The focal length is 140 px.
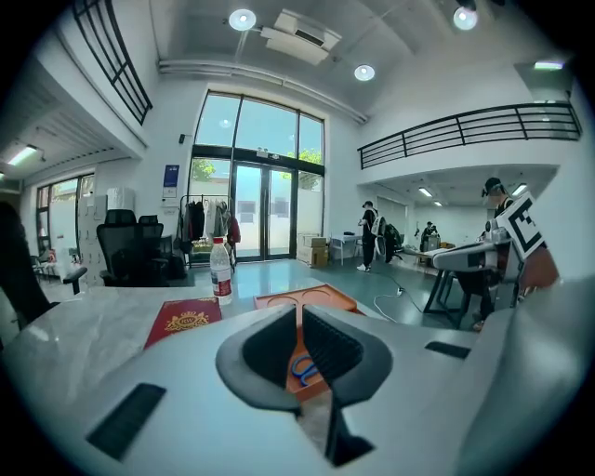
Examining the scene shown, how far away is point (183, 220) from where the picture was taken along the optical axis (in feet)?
7.223

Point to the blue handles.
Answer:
(303, 367)

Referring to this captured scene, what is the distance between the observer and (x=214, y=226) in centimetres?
233.3

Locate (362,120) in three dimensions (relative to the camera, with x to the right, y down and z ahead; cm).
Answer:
(220.3, -400.4, 371.7)

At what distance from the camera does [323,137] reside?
3.840 meters

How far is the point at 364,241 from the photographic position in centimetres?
292.6

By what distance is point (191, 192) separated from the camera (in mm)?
2509

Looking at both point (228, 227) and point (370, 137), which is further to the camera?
point (370, 137)

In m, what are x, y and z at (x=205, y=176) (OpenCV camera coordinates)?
(-2.012, -1.346, 2.620)

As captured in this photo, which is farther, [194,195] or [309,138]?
[309,138]

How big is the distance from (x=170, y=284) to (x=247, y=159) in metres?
2.979

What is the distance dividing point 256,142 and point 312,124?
6.660 ft

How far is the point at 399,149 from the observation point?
2.939 m

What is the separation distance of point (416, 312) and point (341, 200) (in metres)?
3.419

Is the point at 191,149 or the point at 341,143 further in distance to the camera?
the point at 341,143

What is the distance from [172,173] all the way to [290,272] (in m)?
3.113

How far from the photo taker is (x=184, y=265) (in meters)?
2.186

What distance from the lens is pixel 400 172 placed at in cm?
293.8
